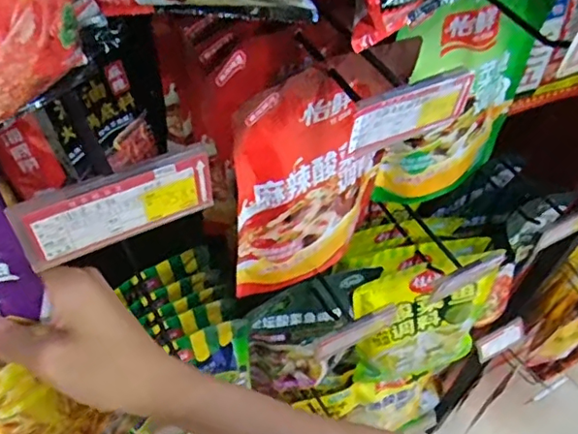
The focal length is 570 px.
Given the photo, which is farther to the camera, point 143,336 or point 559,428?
point 559,428

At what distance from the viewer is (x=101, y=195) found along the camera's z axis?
28.3 centimetres

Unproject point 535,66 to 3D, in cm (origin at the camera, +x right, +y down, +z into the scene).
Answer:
(29.1, -17.8, 66.9)

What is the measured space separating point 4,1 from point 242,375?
584 mm

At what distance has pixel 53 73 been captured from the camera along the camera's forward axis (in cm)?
30.9

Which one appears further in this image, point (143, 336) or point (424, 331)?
point (424, 331)

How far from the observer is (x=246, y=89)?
0.457m

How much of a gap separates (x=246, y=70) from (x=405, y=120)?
150mm

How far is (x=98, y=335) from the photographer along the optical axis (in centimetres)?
33.6

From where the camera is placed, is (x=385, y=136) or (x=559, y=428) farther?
(x=559, y=428)

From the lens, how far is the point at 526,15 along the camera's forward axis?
56.0cm

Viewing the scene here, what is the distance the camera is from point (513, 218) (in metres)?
0.854

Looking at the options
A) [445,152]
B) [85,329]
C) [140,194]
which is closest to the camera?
[140,194]

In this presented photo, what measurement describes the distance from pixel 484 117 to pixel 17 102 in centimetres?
50.0

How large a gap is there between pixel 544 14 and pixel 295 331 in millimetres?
471

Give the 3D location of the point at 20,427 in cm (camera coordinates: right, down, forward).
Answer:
(-17.9, 14.1, 37.9)

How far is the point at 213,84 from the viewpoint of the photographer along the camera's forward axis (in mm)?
452

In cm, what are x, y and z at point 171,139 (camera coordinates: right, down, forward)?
(-13.1, -8.6, 63.1)

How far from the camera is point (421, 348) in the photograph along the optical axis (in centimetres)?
81.9

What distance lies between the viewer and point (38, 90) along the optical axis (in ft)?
0.994

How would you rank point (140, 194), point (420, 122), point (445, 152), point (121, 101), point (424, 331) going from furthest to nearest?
point (424, 331) > point (445, 152) > point (121, 101) > point (420, 122) > point (140, 194)

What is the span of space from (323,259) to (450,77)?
29.7cm

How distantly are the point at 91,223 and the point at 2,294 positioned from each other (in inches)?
3.75
